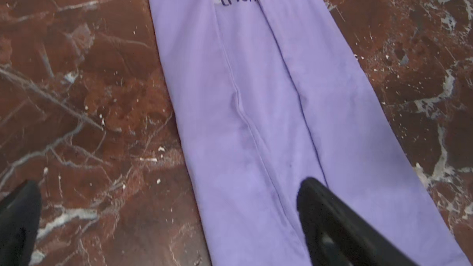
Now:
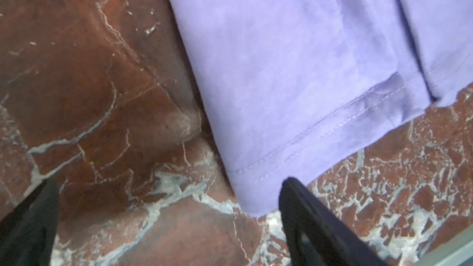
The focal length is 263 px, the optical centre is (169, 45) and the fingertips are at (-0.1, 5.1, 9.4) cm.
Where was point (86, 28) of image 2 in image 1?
[163, 261]
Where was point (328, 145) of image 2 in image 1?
out of view
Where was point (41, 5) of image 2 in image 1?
[142, 246]
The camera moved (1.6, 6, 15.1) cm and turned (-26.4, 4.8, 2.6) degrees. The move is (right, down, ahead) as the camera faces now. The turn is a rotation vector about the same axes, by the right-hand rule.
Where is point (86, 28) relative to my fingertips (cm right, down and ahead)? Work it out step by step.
Match in image 1: (163, 261)
Lens distortion: small, but non-square pixels can throw off triangulation
Depth ≈ 11.5 cm
Right of the camera = (x - centre x) * depth / focal length = (86 - 169) * 11.5 / 263 = -3.6 cm
Down from the camera = (y - centre y) * depth / focal length = (28 - 45) * 11.5 / 263 = -0.7 cm
From the fingertips = (right, down, depth) - fingertips = (-3.6, -0.7, 11.5) - (-0.1, 5.1, 9.4) = (-3.5, -5.8, 2.1) cm
If I closed now, would that point be between the fingertips? no
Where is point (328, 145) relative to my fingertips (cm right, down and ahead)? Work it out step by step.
Match in image 1: out of view, so can't triangulate
Depth ≈ 13.2 cm
Right of the camera ≈ 8.0 cm
Down from the camera ≈ 4.7 cm
From the fingertips = (right, down, depth) - fingertips = (8.0, 4.7, 13.2) - (-0.1, 5.1, 9.4) = (8.1, -0.4, 3.8) cm
If I closed now, would that point be between the fingertips? no
